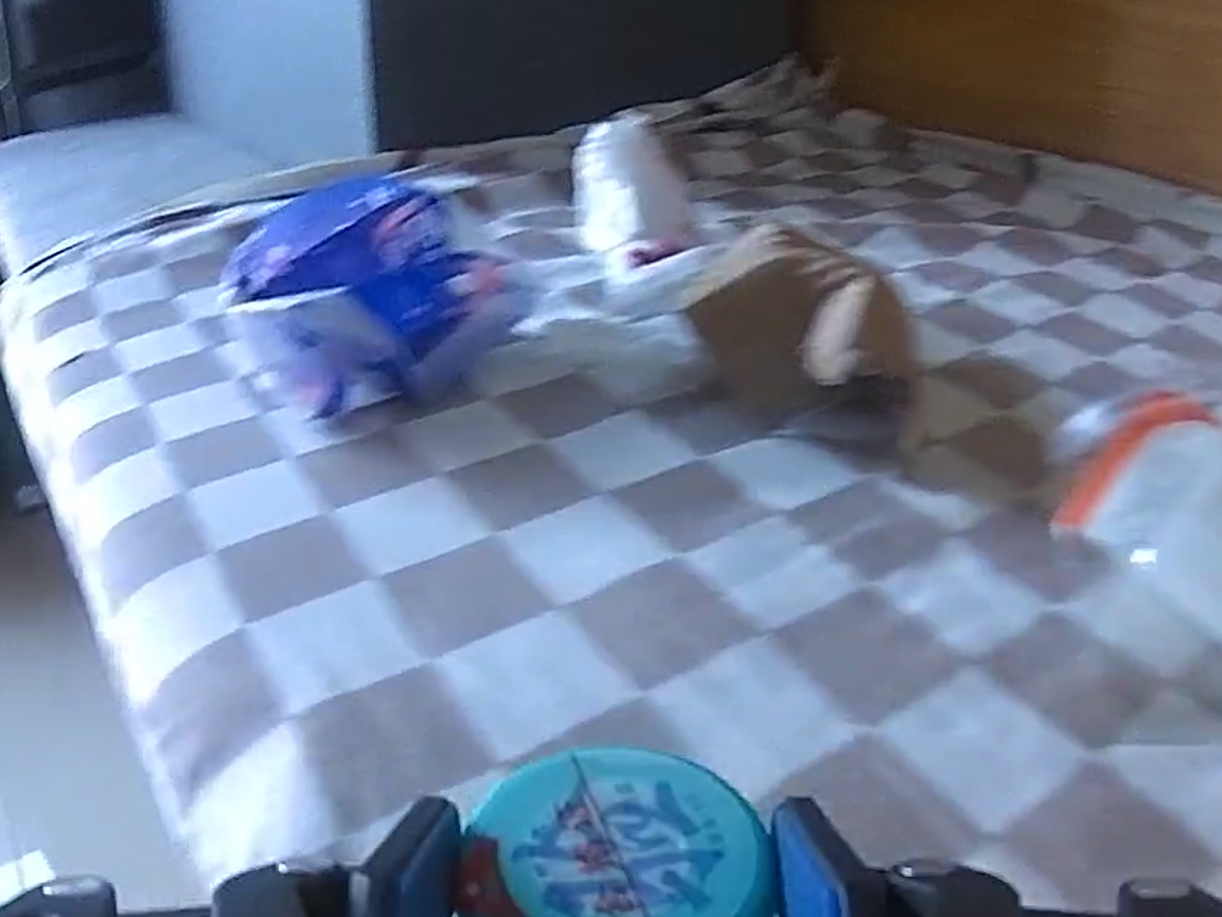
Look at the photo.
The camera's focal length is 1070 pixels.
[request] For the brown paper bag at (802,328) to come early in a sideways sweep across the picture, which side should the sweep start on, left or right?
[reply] right
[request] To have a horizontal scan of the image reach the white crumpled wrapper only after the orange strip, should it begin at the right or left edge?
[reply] right
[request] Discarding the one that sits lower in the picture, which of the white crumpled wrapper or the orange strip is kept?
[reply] the white crumpled wrapper
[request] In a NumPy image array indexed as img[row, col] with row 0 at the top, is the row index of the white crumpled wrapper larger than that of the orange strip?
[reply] no
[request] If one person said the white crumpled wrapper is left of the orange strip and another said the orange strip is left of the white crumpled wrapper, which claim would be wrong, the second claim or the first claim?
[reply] the second claim
